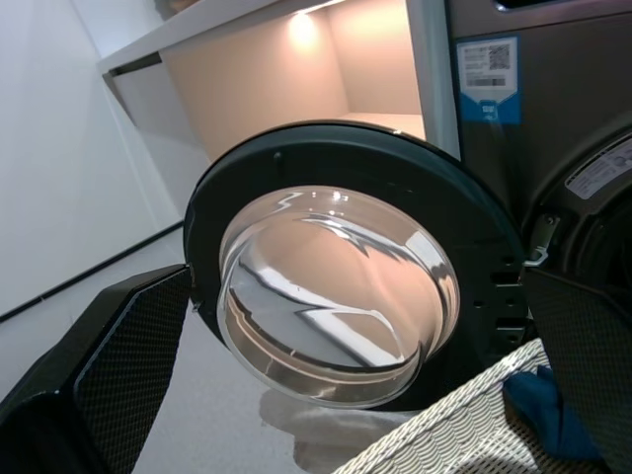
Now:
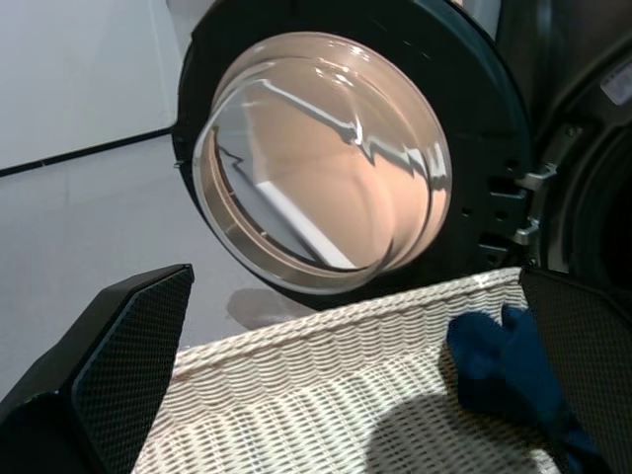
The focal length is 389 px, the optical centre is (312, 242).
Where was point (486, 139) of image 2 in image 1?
[480, 245]
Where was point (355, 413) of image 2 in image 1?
out of view
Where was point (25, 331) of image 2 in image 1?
out of view
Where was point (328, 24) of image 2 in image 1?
[317, 180]
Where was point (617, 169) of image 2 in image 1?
[602, 248]
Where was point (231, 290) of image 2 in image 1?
[259, 393]
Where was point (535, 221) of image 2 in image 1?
hidden
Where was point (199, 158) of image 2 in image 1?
[222, 310]
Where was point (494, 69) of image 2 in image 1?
[472, 189]
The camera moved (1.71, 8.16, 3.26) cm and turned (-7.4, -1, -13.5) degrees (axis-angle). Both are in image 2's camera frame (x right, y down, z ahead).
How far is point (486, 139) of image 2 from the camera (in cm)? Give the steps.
In image 1: (480, 245)
Lens distortion: small
Without the rotation = (480, 245) rotated by (7.4, 1, 13.5) degrees = (489, 235)
Parallax in y = 235 − 139 = 96 px
Pixels from centre = 235 − 242 = -7 px
Depth = (focal length × move down − pixels from centre × move ahead) ÷ parallax = (389 × 8.16 − (-7) × 3.26) ÷ 96 = (3174.24 − (-22.82)) ÷ 96 = 3197.06 ÷ 96 = 33.3 cm
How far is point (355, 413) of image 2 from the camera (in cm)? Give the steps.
In image 1: out of view, so can't triangulate
Depth ≈ 30.0 cm
